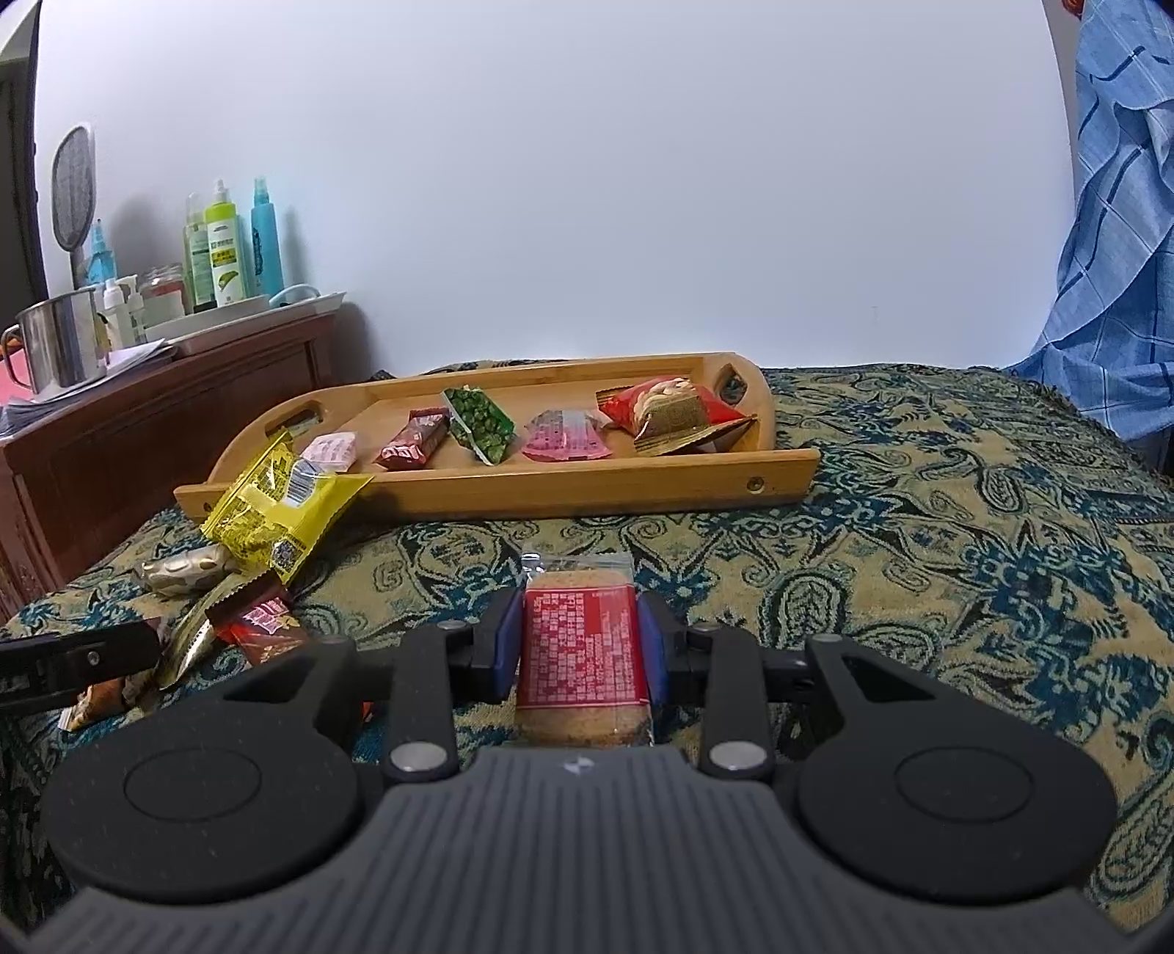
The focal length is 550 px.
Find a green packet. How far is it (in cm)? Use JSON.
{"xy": [483, 428], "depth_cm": 31.0}
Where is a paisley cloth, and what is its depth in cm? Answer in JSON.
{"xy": [972, 531], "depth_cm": 20.4}
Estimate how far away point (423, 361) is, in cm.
71.9
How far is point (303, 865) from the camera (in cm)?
3.6
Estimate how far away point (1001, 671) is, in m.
0.133
